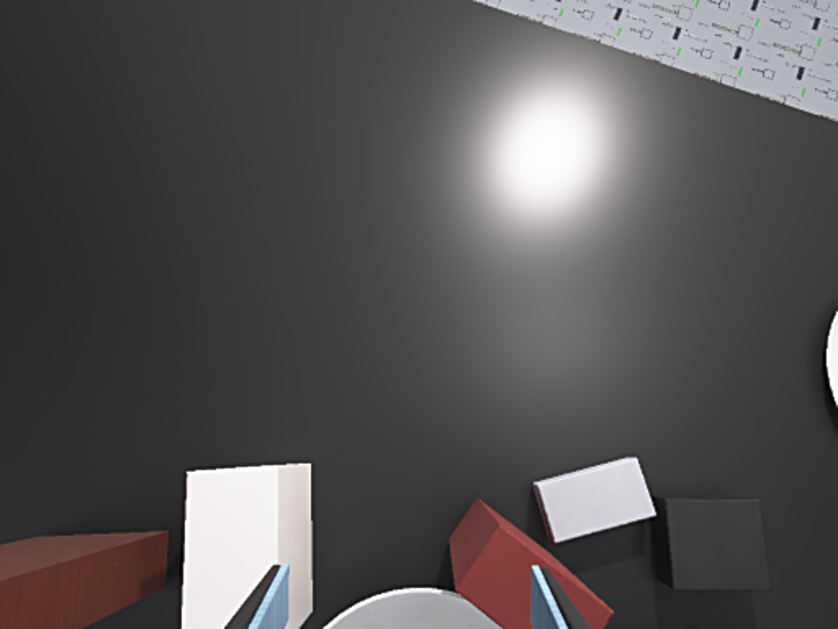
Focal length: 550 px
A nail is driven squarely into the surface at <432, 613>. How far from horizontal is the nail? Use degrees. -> 38
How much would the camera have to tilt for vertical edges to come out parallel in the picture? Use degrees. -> 76
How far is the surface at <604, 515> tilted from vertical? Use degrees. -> 90
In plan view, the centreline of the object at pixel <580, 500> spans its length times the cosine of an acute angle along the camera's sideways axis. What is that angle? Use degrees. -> 14
